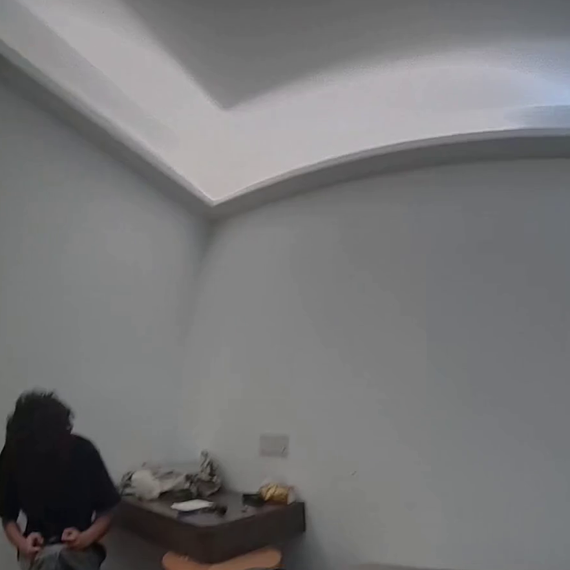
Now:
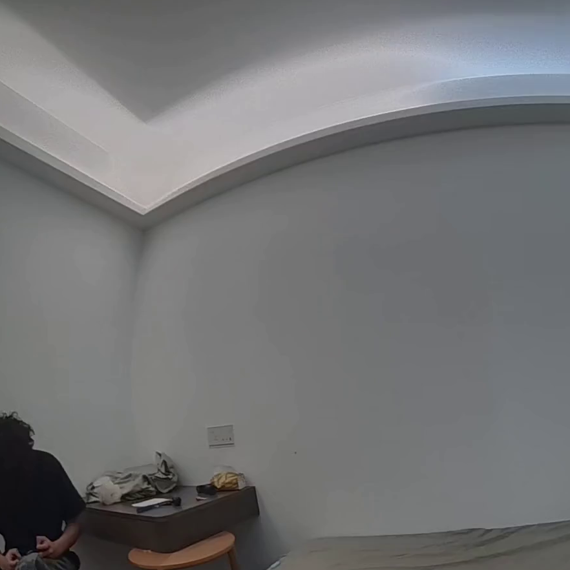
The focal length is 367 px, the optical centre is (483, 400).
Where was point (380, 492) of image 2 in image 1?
[440, 524]
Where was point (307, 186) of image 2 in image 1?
[389, 198]
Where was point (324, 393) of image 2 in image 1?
[391, 415]
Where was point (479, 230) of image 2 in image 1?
[568, 264]
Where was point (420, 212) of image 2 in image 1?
[508, 239]
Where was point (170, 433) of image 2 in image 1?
[217, 435]
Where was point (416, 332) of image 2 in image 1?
[496, 363]
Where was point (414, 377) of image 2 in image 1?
[490, 410]
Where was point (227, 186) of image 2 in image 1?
[303, 188]
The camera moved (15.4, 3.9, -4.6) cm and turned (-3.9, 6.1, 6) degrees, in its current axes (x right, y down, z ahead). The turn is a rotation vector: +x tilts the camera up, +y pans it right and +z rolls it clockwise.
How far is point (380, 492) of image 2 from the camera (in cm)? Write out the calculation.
Match in image 1: (440, 524)
Lens distortion: too large to triangulate
Depth by eye ≈ 146.4 cm
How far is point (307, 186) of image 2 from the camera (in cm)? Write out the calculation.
Match in image 1: (389, 198)
Lens distortion: too large to triangulate
Depth by eye ≈ 150.3 cm
